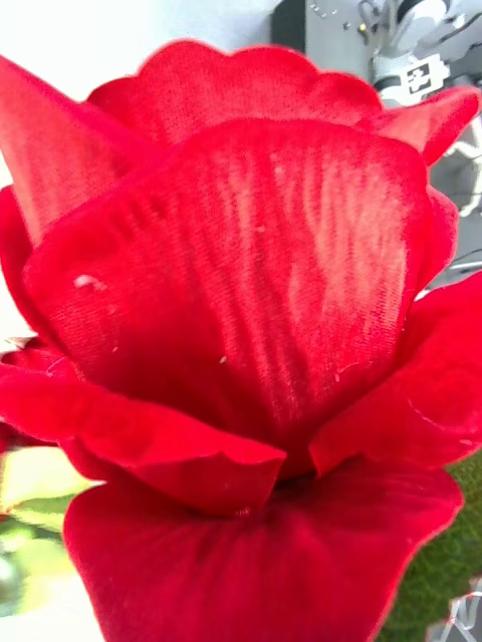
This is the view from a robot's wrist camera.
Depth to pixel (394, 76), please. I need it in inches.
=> 54.4
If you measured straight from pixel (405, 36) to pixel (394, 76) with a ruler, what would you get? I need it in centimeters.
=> 18.8
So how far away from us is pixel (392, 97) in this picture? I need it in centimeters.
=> 141.6
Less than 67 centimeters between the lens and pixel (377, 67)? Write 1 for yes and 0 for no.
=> 0
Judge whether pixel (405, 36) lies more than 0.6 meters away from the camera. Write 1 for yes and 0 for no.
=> 1
